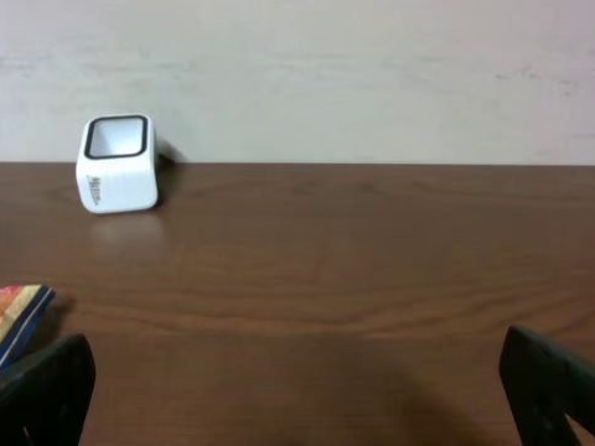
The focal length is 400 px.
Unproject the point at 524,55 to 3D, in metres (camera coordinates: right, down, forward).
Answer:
(0.303, -0.224, 0.537)

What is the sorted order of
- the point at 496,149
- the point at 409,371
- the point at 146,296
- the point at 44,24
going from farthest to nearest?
the point at 496,149
the point at 44,24
the point at 146,296
the point at 409,371

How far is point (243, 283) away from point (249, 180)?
219 mm

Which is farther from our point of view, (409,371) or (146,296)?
(146,296)

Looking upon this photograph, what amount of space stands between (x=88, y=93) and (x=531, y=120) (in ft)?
2.073

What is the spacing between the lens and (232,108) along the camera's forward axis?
56.3cm

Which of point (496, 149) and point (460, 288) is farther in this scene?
point (496, 149)

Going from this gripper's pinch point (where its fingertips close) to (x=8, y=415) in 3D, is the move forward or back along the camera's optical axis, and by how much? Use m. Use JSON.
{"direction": "back", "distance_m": 0.029}

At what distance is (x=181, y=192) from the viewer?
1.716ft

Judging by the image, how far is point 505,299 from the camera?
35.3 centimetres

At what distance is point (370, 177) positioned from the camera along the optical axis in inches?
22.30

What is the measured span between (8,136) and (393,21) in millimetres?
578

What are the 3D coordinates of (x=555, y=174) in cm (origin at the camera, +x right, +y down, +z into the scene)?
(37.4, -7.1, 58.4)

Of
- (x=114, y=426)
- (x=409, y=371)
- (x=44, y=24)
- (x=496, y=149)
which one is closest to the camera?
(x=114, y=426)

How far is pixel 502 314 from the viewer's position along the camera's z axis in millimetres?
337

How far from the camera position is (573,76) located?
0.552 m

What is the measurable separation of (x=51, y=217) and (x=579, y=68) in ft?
2.325

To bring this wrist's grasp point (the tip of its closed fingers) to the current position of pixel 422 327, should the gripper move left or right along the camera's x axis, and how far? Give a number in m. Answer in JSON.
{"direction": "right", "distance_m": 0.101}

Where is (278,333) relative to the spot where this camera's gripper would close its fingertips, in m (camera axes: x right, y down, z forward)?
(-0.013, 0.053, 0.222)

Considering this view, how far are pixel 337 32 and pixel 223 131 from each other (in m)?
0.205

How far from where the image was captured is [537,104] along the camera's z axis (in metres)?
0.571

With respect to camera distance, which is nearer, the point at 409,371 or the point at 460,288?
the point at 409,371

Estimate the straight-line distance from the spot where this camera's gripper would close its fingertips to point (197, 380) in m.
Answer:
0.211

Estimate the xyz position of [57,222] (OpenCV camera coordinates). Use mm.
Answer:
(-280, -1, 461)

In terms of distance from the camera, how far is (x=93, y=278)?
37.6 cm

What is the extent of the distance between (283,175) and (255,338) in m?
0.300

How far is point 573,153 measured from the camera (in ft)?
1.992
